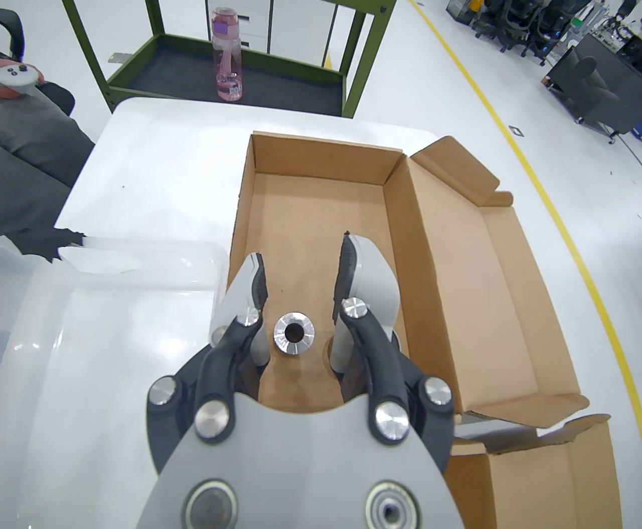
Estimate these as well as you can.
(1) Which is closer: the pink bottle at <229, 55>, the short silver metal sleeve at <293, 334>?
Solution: the short silver metal sleeve
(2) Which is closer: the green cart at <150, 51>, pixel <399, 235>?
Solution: pixel <399, 235>
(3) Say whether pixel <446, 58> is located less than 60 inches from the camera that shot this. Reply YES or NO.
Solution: NO
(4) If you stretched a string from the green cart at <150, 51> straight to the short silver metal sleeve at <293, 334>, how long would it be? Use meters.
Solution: 1.044 meters
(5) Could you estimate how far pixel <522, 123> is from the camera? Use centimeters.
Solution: 186.5 centimeters
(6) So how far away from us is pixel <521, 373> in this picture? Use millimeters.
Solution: 289 millimeters
